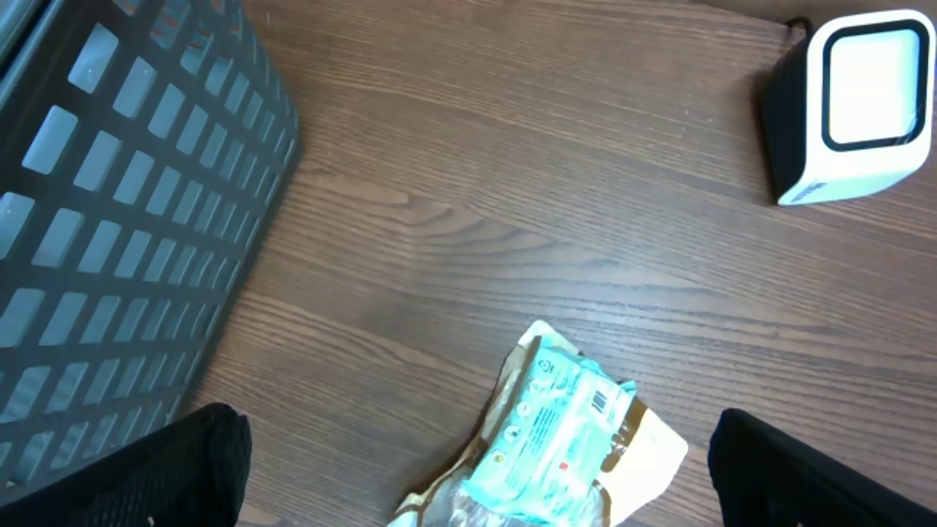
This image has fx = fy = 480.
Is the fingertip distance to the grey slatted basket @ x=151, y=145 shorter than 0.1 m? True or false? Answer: false
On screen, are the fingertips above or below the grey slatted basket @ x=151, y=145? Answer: below
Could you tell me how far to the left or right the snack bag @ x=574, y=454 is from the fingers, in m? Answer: 0.073 m right
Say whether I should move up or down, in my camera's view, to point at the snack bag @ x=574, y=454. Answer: down
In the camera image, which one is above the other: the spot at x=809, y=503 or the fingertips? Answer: the fingertips
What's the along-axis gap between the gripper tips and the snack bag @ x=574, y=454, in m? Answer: about 0.171 m
